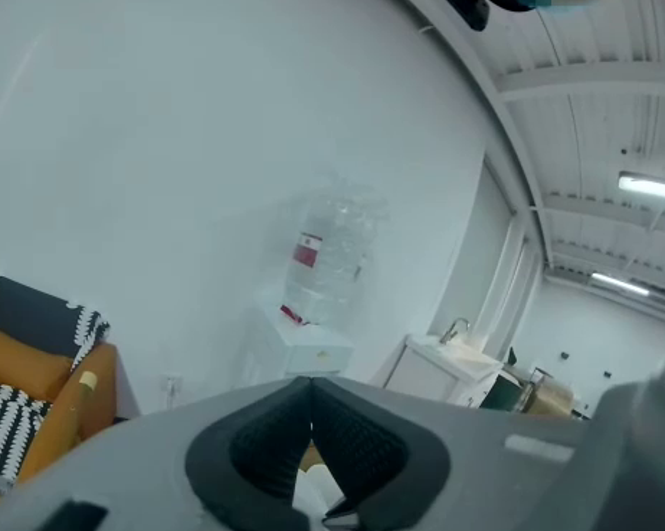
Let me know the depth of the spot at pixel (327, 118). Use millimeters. roughly 825 mm
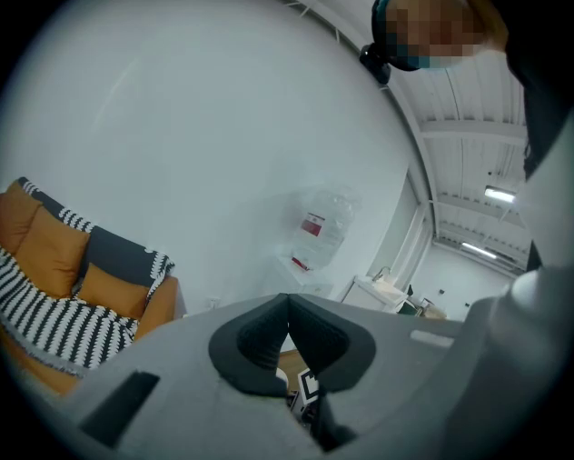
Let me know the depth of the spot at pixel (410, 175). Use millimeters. roughly 1819 mm
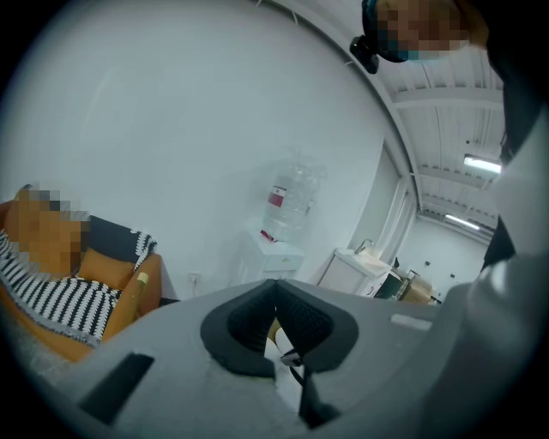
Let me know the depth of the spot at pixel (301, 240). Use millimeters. roughly 1104 mm
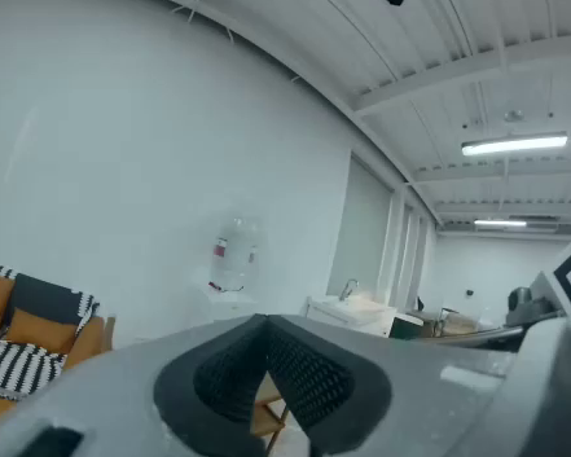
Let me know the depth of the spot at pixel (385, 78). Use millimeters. roughly 1592 mm
